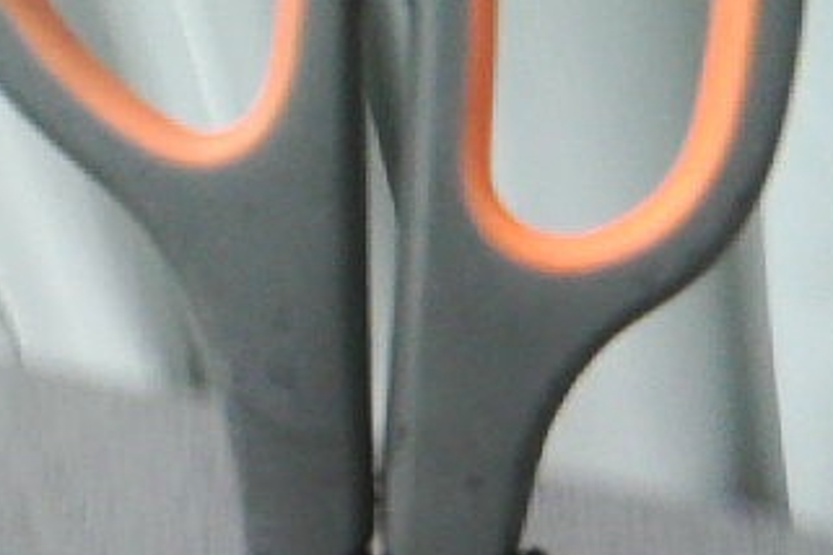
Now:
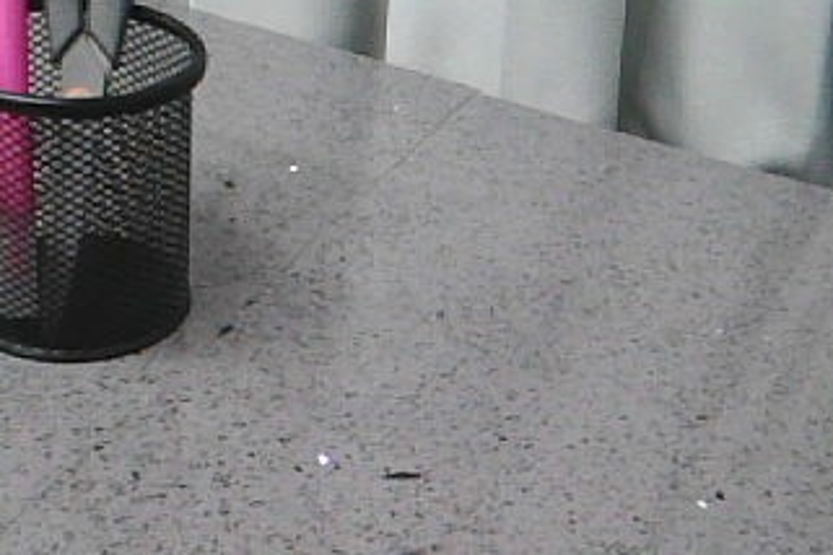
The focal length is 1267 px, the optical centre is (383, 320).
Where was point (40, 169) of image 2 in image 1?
out of view
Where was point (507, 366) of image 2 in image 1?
out of view
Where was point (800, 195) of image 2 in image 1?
out of view
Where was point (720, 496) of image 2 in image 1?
out of view
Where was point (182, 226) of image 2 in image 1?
out of view
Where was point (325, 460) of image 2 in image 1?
out of view
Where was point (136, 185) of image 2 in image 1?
out of view
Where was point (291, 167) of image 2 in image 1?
out of view
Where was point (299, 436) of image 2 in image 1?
out of view
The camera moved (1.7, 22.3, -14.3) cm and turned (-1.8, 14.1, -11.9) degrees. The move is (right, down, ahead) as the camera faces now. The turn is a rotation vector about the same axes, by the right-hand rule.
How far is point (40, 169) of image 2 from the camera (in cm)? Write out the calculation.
Same point in image 1: out of view, so can't triangulate
Depth by eye: about 39.3 cm
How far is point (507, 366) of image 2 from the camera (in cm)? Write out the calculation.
Same point in image 1: out of view, so can't triangulate
Depth by eye: about 45.8 cm
